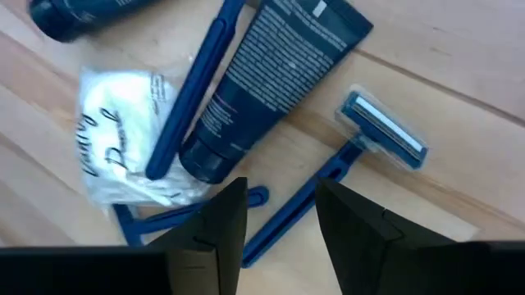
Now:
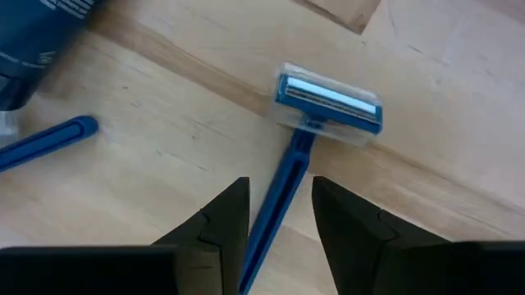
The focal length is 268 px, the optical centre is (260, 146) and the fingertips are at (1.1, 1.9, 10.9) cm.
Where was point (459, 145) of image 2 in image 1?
out of view
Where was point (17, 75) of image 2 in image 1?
[234, 158]
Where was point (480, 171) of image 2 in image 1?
out of view
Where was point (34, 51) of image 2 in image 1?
[251, 140]
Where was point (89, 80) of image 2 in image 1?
[269, 158]
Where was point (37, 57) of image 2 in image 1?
[250, 145]
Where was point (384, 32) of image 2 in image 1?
out of view
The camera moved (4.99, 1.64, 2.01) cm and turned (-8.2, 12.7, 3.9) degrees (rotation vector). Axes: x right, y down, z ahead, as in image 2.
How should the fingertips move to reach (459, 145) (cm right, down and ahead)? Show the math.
In image 1: out of view, so can't triangulate
Depth by eye ≈ 10.3 cm
Right of the camera = (x − centre x) × depth / focal length = (459 − 260) × 10.3 / 268 = 7.6 cm
Down from the camera = (y − centre y) × depth / focal length = (145 − 146) × 10.3 / 268 = 0.0 cm
Offset = (right, down, depth) − fingertips = (7.6, 0.0, 10.3) − (1.1, 1.9, 10.9) = (6.5, -1.9, -0.6) cm
Is that point where the fingertips would close? no
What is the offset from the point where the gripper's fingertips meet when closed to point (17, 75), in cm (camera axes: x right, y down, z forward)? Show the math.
In image 1: (234, 158)
Lens distortion: small
Without the rotation = (234, 158) rotated by (8.2, -12.7, -3.9) degrees = (171, 123)
Parallax in x = 171 − 17 = 154 px
Pixels from centre = 171 − 260 = -89 px
Depth = (focal length × move right − pixels from centre × move ahead) / parallax = (268 × 4.99 − (-89) × 2.01) / 154 = (1337.32 − (-178.89)) / 154 = 1516.21 / 154 = 9.8 cm
Right of the camera ≈ -9.0 cm
Down from the camera ≈ -2.6 cm
Offset = (right, down, depth) − fingertips = (-9.0, -2.6, 9.8) − (1.1, 1.9, 10.9) = (-10.1, -4.5, -1.1) cm
Is that point where the fingertips would close? no
